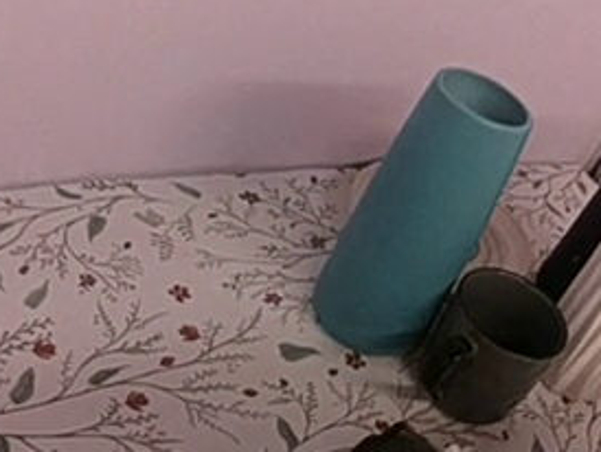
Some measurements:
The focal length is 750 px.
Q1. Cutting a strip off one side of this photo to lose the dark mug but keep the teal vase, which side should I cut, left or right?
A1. Right.

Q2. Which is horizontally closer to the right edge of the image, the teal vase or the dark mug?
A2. The dark mug.

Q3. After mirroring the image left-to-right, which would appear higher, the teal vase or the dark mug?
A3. The teal vase.

